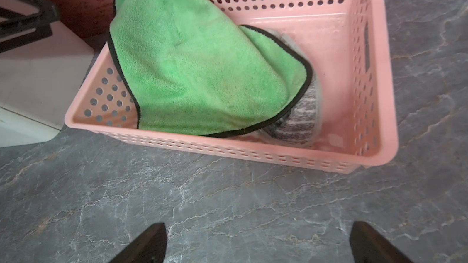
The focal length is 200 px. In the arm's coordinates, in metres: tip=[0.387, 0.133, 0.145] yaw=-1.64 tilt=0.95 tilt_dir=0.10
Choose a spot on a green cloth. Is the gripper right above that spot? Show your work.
Green cloth: at (213, 77)
Going straight down, the gripper lands at: (284, 233)
Gap right in the image: about -0.080 m
Gap up in the image: about 0.171 m
Image right, in the arm's axes = (cos(yaw), sin(yaw)) = (cos(-1.64), sin(-1.64)) = (-0.069, -0.998)
Image up, in the arm's axes = (-sin(yaw), cos(yaw)) = (0.998, -0.069)
Move = gap right * image right + gap up * image up = -0.080 * (-0.069, -0.998) + 0.171 * (0.998, -0.069) = (0.176, 0.068) m
New position = tip + move = (0.387, 0.133) + (0.176, 0.068) = (0.563, 0.201) m
Length of the move = sqrt(0.176^2 + 0.068^2) = 0.189 m
Lined up (within 0.02 m)? 0.189 >= 0.02, so no
